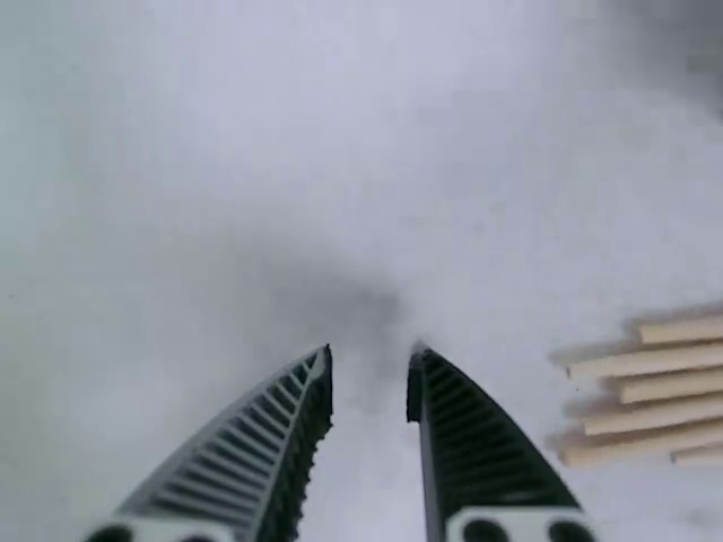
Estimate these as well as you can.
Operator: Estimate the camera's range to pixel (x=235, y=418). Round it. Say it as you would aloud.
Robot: Ten centimetres
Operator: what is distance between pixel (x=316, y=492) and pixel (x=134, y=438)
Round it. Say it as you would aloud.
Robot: Five centimetres
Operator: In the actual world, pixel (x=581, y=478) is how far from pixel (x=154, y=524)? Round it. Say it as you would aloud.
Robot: Eleven centimetres
